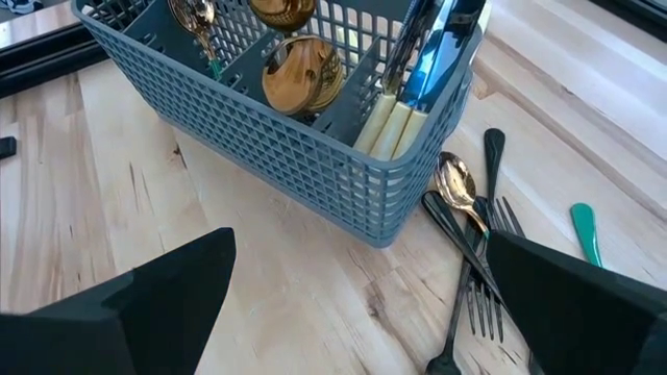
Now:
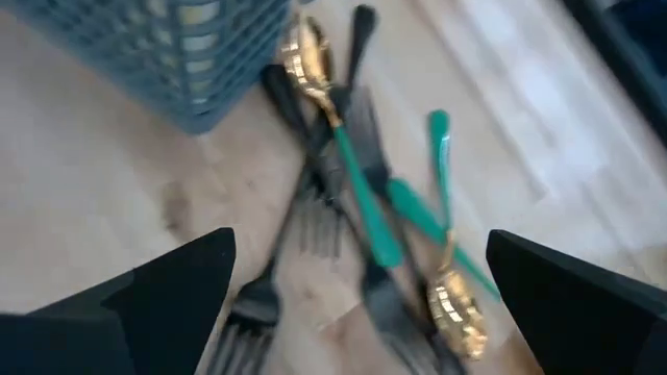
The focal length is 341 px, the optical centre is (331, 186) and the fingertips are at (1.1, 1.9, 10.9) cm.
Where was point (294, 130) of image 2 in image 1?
[451, 237]
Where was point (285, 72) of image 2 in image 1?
[438, 194]
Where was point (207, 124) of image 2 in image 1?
[390, 239]
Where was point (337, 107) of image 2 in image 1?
[481, 216]
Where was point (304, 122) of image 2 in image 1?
[458, 230]
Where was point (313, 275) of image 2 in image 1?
[484, 355]
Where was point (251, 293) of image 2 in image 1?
[437, 368]
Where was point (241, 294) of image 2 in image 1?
[428, 368]
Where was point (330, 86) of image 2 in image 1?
[474, 200]
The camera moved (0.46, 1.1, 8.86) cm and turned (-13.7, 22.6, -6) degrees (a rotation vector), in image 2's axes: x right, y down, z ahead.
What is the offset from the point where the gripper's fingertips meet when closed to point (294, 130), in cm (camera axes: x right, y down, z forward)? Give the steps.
In image 1: (451, 237)
Lens distortion: small
Corrected for the turn = (451, 237) rotated by (13.7, -22.6, 6) degrees = (310, 158)
Shift in y = 158 - 130 = 28 px
Pixels from centre = 158 - 186 = -28 px
Depth = (focal length * move down - pixels from centre * move ahead) / shift = (341 * 1.1 - (-28) * 8.86) / 28 = (375.1 - (-248.08)) / 28 = 623.18 / 28 = 22.3 cm
Right of the camera = (x - centre x) * depth / focal length = (294 - 331) * 22.3 / 341 = -2.4 cm
Down from the camera = (y - centre y) * depth / focal length = (130 - 186) * 22.3 / 341 = -3.7 cm
From the fingertips = (right, down, depth) - fingertips = (-2.4, -3.7, 22.3) - (1.1, 1.9, 10.9) = (-3.5, -5.6, 11.4) cm
Between the fingers? no
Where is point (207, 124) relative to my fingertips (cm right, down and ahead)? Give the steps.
In image 1: (390, 239)
Lens distortion: small
Corrected for the turn = (390, 239) rotated by (13.7, -22.6, 6) degrees = (252, 155)
Shift in x = 252 - 207 = 45 px
Pixels from centre = 252 - 331 = -79 px
Depth = (focal length * move right - pixels from centre * move ahead) / shift = (341 * 0.46 - (-79) * 8.86) / 45 = (156.86 - (-699.94)) / 45 = 856.8 / 45 = 19.0 cm
Right of the camera = (x - centre x) * depth / focal length = (207 - 331) * 19.0 / 341 = -6.9 cm
Down from the camera = (y - centre y) * depth / focal length = (124 - 186) * 19.0 / 341 = -3.5 cm
From the fingertips = (right, down, depth) - fingertips = (-6.9, -3.5, 19.0) - (1.1, 1.9, 10.9) = (-8.0, -5.4, 8.1) cm
Between the fingers? no
